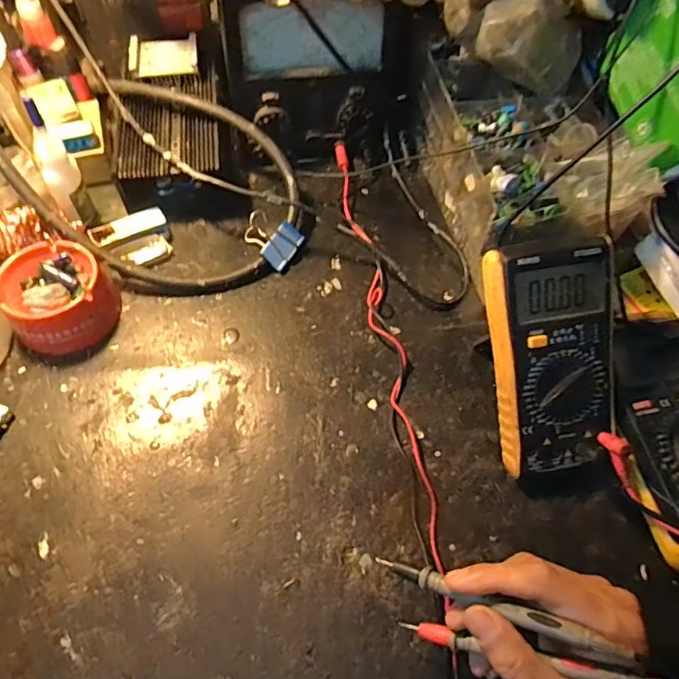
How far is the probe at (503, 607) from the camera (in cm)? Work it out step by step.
Edges: (375, 557), (635, 665)
Physical size ~ 15.6 cm
Size in the image = sqrt((635 - 375)**2 + (665 - 557)**2) = 282 px
Focal length ~ 510 px
Depth = focal length * physical size / size in the image = 510 * 15.6 / 282 = 28.2 cm
